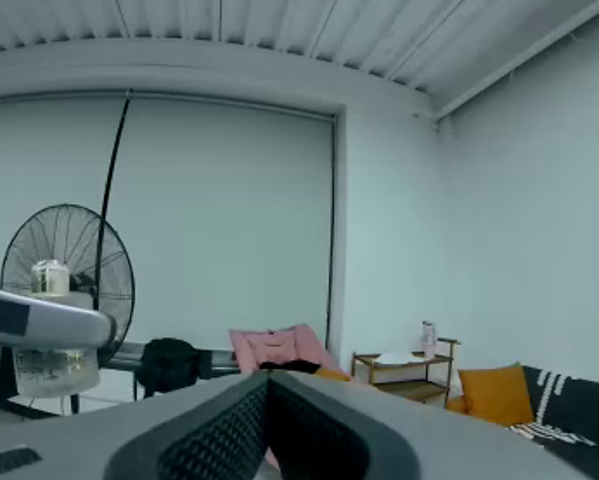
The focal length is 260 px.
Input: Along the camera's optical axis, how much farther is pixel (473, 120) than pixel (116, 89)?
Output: 1.1 ft
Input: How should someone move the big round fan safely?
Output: Switch it off and let the blades stop, then lift it by its stand rather than the wire cage.
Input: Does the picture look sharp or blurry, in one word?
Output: Blurry
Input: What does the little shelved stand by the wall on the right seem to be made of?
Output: Probably wood
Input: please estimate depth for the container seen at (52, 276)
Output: 0.5 ft
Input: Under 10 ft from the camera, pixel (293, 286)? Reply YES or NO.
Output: YES
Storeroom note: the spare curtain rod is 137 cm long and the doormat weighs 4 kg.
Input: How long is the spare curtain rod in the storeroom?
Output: 137 cm
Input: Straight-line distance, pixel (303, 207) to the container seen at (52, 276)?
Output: 6.6 ft
